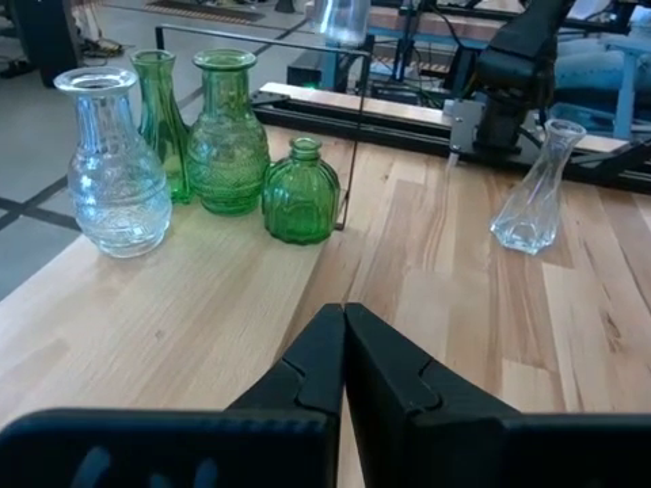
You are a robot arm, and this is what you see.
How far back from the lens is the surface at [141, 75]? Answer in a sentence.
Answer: In this image, the depth of the surface at [141, 75] is roughly 0.351 m.
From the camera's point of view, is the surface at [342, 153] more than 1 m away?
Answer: no
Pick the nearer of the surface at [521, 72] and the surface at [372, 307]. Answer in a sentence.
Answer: Checking the surface at [521, 72] against the surface at [372, 307], the one with less depth is the surface at [372, 307].
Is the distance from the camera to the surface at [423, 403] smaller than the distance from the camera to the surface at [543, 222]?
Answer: yes
